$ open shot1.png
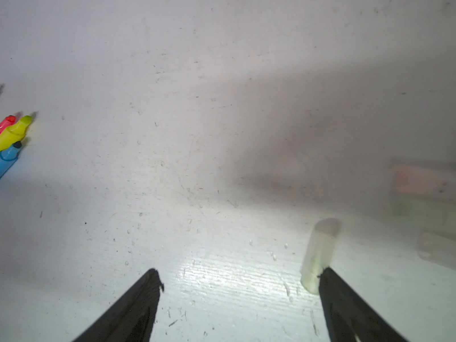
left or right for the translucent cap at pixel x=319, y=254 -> right
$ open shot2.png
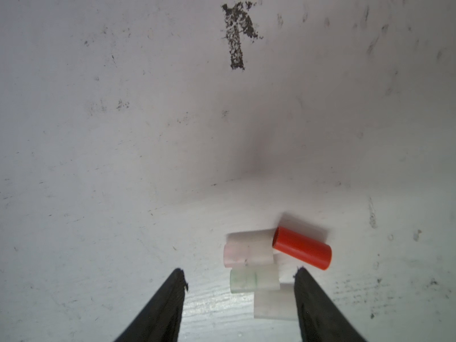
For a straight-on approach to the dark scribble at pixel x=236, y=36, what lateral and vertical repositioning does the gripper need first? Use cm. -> 0.1 left; 10.5 up
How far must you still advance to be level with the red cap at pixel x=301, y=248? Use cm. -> 3.2
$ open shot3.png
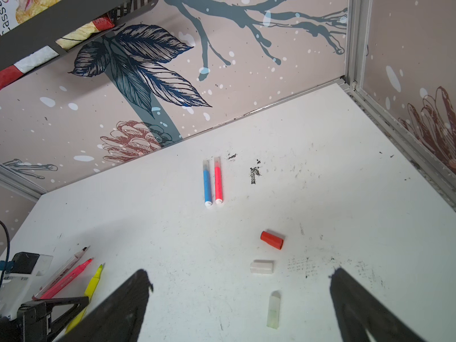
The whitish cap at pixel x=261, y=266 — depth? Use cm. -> 31.6
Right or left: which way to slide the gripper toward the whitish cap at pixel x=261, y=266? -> right
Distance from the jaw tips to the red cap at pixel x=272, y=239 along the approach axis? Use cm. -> 18.3
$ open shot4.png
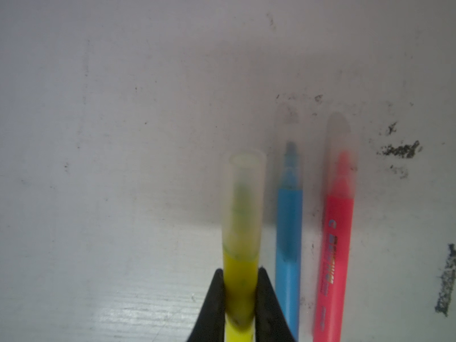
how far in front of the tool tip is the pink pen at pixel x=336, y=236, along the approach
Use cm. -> 2.2
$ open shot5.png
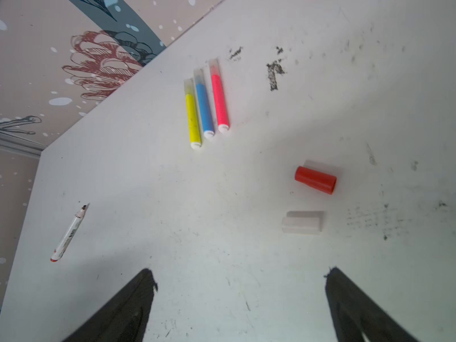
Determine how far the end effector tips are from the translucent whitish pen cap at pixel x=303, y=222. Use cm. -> 12.4
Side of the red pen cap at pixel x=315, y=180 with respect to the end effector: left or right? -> right
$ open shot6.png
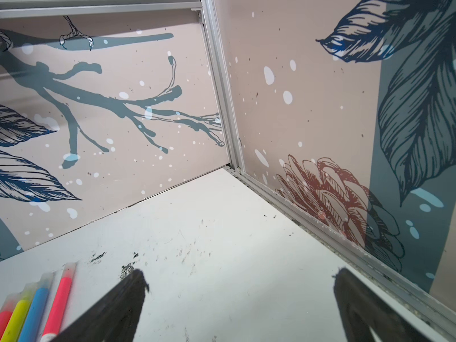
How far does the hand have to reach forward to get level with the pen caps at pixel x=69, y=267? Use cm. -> 16.6
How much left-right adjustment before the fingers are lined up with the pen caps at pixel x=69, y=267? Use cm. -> 29.6 left
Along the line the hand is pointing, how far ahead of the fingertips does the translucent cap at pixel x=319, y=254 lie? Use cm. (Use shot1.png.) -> 3.4
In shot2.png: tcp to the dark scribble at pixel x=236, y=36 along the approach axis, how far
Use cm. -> 10.9
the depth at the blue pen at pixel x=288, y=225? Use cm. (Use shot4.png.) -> 11.3
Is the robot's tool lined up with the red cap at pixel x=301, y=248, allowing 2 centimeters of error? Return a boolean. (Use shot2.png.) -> false
